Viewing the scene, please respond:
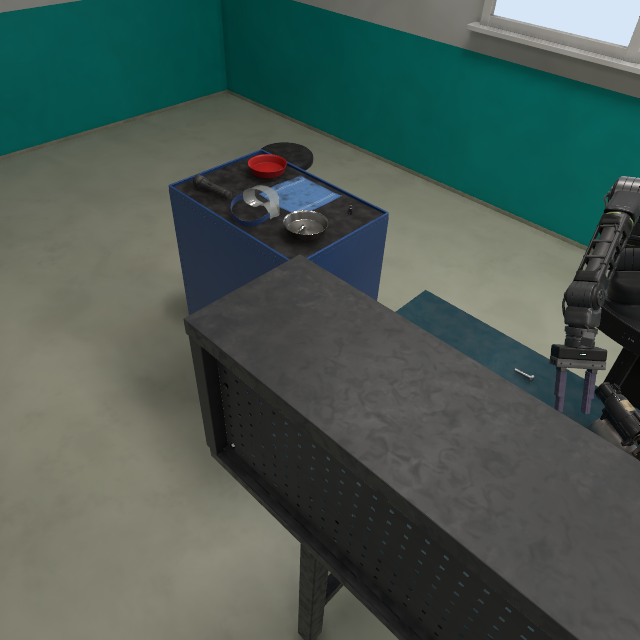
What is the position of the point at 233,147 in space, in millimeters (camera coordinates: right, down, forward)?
(-703, -1401, 4482)

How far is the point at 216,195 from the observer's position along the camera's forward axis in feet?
6.599

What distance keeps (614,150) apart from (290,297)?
9.196 feet

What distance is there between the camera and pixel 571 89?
316.8cm

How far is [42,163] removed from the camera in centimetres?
415.6

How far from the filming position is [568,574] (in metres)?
0.755

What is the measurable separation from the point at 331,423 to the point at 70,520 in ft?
5.249

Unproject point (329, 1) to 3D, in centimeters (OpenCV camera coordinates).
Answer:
(7.0, -233.7, 405.0)

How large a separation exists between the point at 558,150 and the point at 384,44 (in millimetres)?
1447

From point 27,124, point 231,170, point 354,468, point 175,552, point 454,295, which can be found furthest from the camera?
point 27,124

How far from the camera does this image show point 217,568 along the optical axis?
196.2cm

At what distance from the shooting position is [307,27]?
4.306 meters

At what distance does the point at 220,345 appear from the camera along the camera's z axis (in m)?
1.058

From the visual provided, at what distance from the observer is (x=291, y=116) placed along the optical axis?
16.073 ft

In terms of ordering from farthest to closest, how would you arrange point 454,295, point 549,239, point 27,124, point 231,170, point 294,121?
point 294,121, point 27,124, point 549,239, point 454,295, point 231,170

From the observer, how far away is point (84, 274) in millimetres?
3179

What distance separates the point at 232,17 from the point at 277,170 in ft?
11.314

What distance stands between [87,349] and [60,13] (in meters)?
2.758

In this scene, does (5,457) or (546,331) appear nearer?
(5,457)

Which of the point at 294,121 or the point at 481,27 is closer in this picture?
the point at 481,27

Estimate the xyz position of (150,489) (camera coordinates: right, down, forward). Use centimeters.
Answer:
(-67.0, 67.0, 218.2)

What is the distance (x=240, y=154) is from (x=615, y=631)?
419.2 centimetres

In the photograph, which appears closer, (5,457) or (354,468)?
(354,468)
